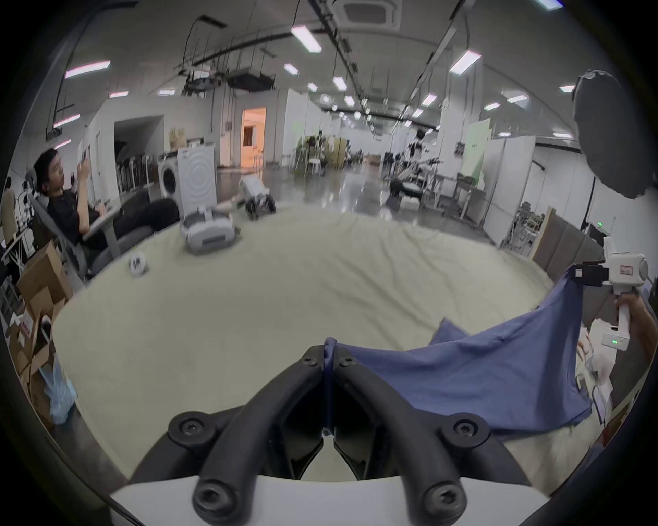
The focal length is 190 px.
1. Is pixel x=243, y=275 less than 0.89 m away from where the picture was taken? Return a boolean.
True
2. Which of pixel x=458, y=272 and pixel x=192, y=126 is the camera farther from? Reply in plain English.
Pixel x=192, y=126 is the farther one.
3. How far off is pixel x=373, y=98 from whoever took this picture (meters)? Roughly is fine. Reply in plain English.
That's 5.2 m.
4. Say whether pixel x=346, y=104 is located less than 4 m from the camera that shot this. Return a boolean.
False
